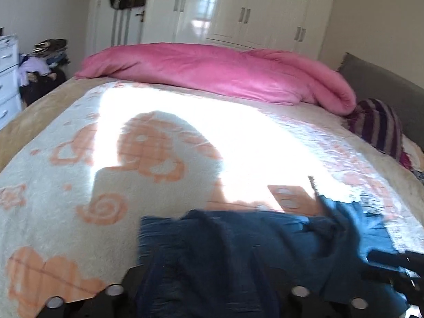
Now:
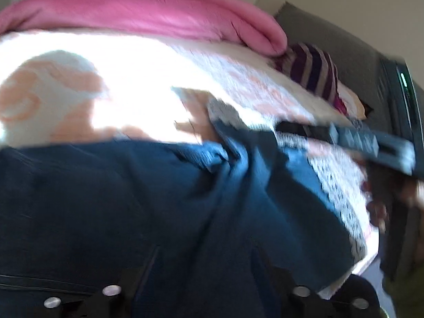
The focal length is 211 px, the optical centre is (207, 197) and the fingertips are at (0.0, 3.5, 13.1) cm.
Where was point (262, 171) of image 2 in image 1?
[357, 237]
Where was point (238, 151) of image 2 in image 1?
[343, 223]
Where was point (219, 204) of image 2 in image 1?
[336, 262]
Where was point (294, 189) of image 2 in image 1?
[376, 249]
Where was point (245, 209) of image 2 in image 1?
[349, 265]
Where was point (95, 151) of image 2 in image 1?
[254, 220]
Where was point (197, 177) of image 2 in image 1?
[321, 242]
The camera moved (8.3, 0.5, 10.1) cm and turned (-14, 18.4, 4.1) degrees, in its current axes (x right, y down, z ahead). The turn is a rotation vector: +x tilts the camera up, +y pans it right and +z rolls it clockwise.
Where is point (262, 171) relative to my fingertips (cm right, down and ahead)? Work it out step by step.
Same point in image 1: (357, 237)
Lens distortion: too large to triangulate
Depth by eye ≈ 24.9 cm
Right of the camera ≈ 6.7 cm
Down from the camera ≈ -3.2 cm
From the fingertips = (right, down, depth) - fingertips = (6.7, -3.2, 24.9) - (0.0, 3.5, 13.1) = (6.7, -6.7, 11.8) cm
Between the fingers? no
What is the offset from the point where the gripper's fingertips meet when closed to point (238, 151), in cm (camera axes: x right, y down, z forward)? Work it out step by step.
Same point in image 1: (343, 223)
Lens distortion: too large to triangulate
Depth by eye ≈ 24.5 cm
Right of the camera ≈ 3.7 cm
Down from the camera ≈ -5.5 cm
From the fingertips = (right, down, depth) - fingertips = (3.7, -5.5, 24.5) - (0.0, 3.5, 13.1) = (3.7, -9.0, 11.4) cm
Between the fingers? no
